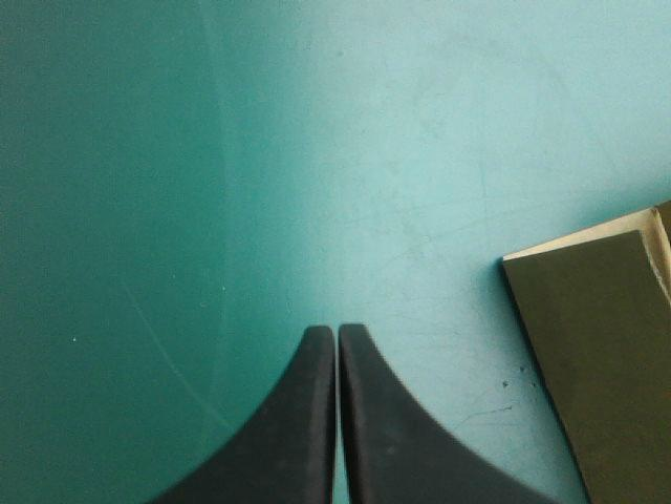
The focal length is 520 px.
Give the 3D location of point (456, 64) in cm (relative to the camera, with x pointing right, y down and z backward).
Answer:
(7.8, -10.2, -32.7)

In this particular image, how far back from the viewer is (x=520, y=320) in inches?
11.83

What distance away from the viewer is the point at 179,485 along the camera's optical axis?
0.063 metres

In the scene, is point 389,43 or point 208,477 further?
point 389,43

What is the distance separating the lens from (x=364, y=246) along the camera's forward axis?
0.993 ft

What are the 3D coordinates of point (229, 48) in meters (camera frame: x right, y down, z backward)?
(-0.063, -0.109, -0.318)

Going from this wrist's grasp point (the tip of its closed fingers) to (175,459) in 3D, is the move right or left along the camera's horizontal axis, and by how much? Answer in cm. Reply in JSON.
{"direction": "left", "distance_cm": 7.9}

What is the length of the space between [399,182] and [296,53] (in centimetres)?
10.2

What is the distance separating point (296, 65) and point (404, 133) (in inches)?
3.08

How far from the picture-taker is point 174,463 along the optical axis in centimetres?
25.9

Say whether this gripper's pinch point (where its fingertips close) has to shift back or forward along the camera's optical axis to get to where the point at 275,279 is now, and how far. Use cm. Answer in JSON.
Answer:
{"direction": "forward", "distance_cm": 17.8}

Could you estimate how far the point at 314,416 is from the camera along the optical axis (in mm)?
80

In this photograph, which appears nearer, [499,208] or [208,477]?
[208,477]

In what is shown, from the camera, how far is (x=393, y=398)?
3.31 inches

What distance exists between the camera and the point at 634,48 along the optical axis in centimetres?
33.2

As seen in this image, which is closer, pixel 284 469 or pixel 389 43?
pixel 284 469

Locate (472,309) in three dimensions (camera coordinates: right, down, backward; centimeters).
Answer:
(8.1, 4.8, -30.1)

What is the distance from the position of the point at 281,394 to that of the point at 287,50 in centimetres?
27.1

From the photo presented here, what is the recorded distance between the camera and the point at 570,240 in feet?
1.008

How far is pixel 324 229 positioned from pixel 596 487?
0.669 ft

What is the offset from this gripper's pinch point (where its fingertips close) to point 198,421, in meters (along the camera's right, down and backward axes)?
(-0.069, 0.068, -0.146)

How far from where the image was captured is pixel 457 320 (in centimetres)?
29.9

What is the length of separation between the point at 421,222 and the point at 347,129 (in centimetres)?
7.2

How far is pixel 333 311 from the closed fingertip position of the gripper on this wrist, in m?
0.176

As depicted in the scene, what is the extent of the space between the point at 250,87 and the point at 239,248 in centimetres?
9.8
